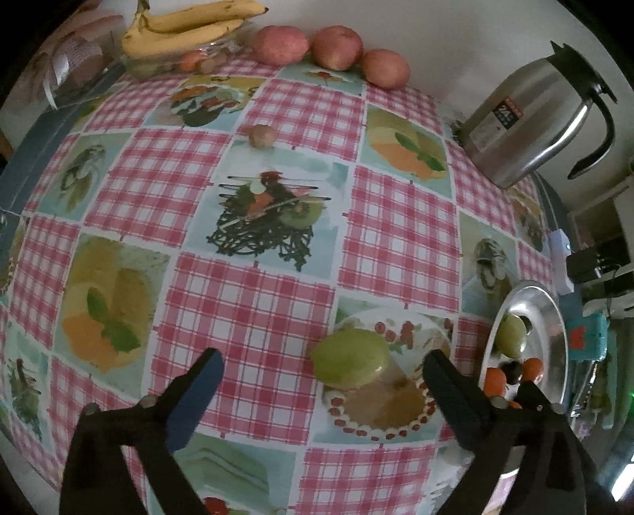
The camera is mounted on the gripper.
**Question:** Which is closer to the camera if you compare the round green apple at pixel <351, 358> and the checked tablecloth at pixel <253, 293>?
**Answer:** The round green apple.

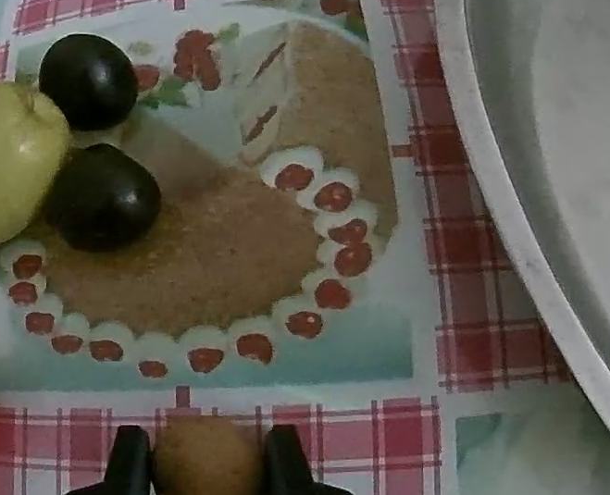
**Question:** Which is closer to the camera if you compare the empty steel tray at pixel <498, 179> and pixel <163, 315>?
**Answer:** The empty steel tray at pixel <498, 179>.

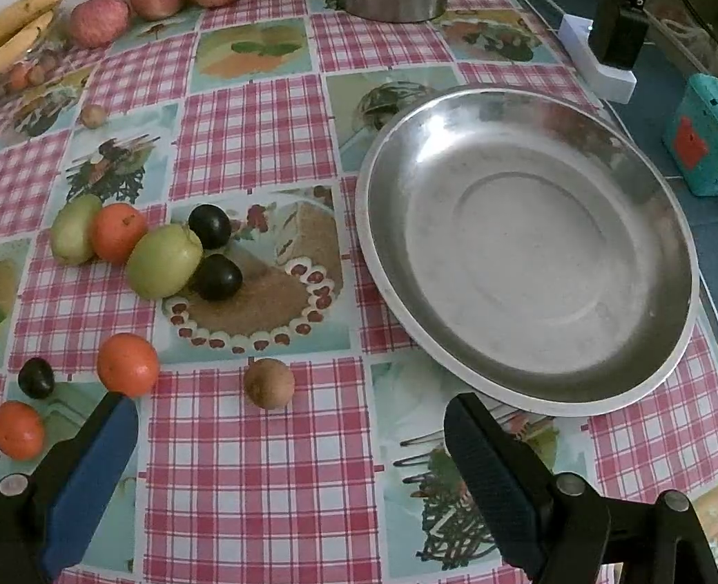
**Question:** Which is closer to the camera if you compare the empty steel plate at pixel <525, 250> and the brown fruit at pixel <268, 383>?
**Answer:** The brown fruit.

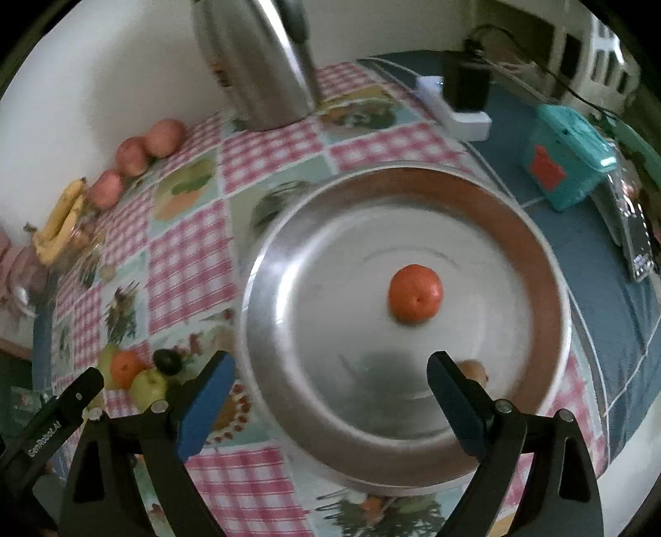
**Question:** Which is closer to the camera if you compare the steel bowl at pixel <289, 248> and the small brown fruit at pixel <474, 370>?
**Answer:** The small brown fruit.

